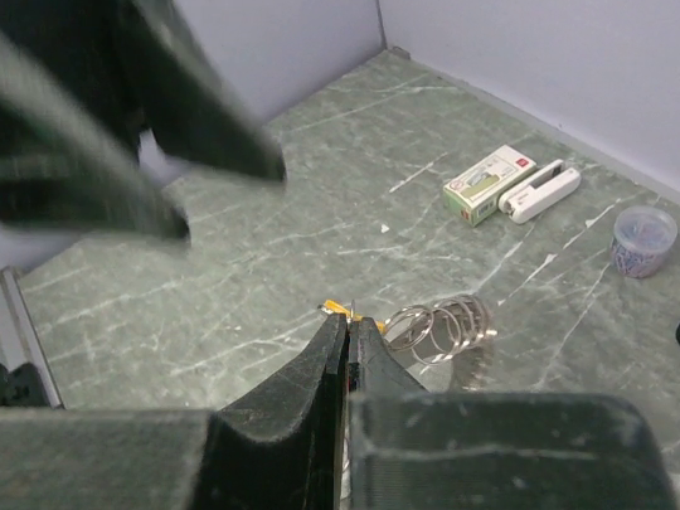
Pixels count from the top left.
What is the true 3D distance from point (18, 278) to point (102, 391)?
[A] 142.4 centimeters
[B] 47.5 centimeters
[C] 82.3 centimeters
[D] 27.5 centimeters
D
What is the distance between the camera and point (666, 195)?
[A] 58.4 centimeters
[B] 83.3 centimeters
A
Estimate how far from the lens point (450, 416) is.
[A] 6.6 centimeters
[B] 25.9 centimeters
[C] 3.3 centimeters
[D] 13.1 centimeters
C
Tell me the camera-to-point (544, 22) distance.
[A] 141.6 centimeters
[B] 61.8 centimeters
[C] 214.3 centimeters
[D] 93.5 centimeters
B
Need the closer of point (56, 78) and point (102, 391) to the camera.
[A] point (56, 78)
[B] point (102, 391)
A
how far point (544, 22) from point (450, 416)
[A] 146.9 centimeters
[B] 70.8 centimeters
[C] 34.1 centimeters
B
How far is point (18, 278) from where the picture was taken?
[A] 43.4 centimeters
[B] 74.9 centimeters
B
